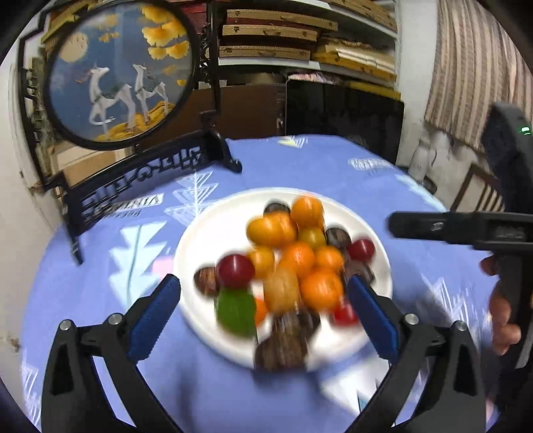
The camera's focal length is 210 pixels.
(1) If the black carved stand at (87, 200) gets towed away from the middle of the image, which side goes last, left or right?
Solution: right
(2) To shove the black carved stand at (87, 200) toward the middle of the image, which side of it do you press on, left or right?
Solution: left
